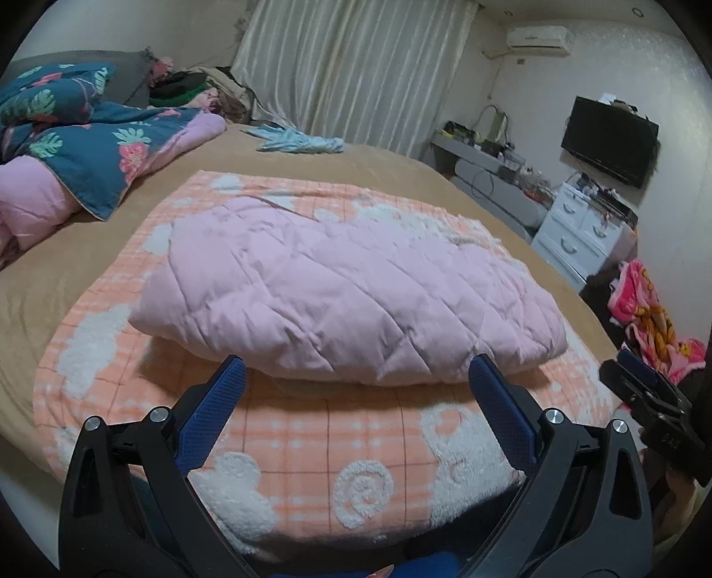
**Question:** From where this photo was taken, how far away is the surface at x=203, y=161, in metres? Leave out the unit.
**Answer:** 0.8

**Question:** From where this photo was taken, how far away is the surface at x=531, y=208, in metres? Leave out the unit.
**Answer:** 1.6

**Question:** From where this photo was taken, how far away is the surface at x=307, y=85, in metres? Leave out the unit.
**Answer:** 2.2

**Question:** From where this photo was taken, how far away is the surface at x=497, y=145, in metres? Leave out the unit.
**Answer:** 2.2

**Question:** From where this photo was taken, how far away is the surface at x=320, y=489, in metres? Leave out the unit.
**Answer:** 0.2

